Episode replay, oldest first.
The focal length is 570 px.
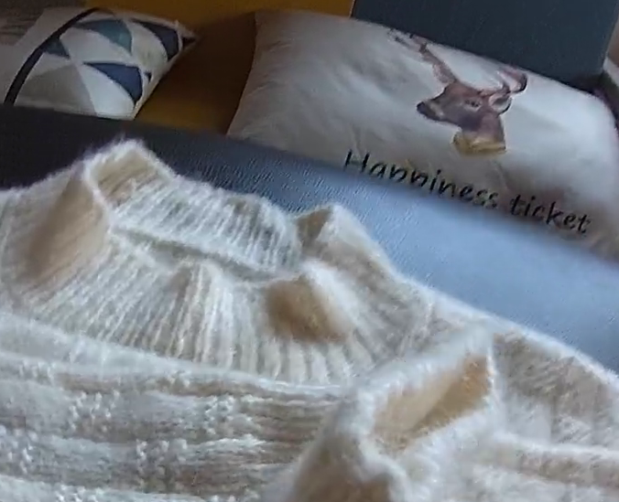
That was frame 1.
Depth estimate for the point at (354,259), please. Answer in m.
0.22 m.
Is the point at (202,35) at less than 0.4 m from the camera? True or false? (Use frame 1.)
False.
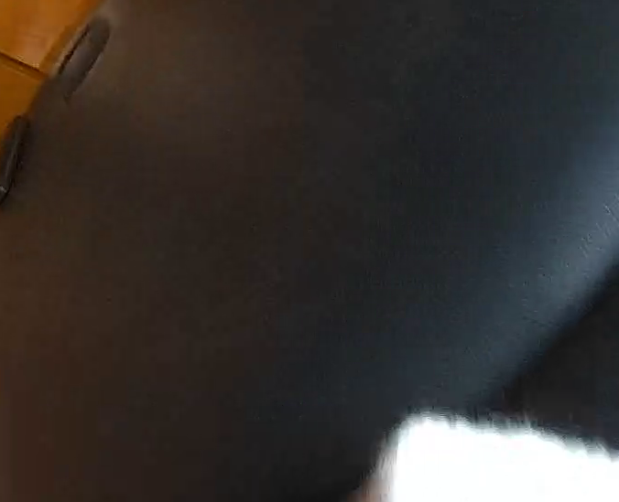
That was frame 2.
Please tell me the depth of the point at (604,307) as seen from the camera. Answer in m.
0.13 m.
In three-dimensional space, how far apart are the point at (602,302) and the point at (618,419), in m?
0.03 m.
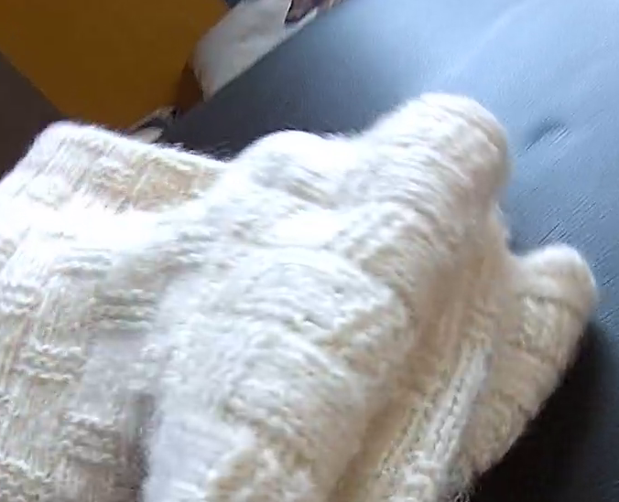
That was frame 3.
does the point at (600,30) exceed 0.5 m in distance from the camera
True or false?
False.
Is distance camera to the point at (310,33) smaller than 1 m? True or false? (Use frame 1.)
True.
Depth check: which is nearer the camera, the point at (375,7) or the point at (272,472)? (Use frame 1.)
The point at (272,472).
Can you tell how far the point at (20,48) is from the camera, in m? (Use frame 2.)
0.51 m.
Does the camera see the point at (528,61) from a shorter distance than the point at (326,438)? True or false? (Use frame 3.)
False.
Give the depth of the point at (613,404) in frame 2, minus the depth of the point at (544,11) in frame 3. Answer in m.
-0.15 m.
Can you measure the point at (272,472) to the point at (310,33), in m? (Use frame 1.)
0.60 m.
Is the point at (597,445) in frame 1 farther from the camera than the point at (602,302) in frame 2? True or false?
True.
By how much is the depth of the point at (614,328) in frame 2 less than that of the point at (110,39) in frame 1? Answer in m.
0.49 m.
